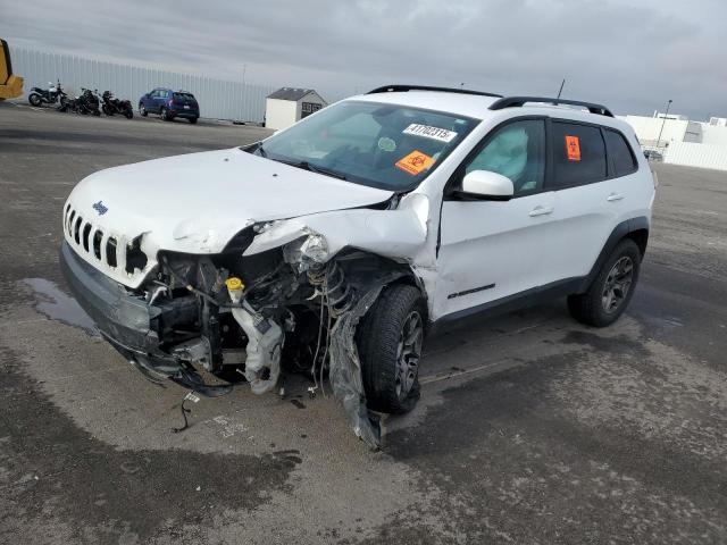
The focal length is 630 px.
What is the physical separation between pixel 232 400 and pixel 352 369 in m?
0.89

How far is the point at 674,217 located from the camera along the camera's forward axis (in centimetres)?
1444

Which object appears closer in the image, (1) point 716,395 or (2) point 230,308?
(2) point 230,308

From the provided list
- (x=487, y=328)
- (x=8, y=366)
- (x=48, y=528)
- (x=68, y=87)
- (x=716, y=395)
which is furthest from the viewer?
(x=68, y=87)

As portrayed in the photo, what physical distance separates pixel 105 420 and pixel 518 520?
2187 mm

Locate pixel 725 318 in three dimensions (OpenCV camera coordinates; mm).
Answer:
(3746, 476, 6500)

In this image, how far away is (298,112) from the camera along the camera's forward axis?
39625 mm

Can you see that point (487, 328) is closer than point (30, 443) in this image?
No

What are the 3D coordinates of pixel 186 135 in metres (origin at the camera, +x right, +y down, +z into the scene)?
(-6.62, -5.13, 23.52)

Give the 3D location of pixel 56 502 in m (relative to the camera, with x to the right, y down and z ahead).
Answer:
(-1.33, 0.99, 2.71)

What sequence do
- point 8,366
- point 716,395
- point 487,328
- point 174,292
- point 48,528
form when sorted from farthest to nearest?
point 487,328 > point 716,395 > point 8,366 > point 174,292 > point 48,528

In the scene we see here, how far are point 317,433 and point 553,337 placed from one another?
269 cm

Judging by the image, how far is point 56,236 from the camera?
676 centimetres

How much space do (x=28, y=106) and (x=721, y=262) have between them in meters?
30.3

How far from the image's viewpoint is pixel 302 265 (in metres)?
2.95

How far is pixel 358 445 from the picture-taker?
3.39 meters

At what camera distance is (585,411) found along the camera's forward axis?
4066 millimetres

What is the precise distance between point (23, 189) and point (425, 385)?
7535 mm

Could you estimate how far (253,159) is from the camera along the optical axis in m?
4.25

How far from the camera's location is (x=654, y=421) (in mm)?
4035

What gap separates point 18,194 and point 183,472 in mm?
7168

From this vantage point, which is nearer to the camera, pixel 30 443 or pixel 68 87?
pixel 30 443

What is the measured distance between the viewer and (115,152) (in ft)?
48.8
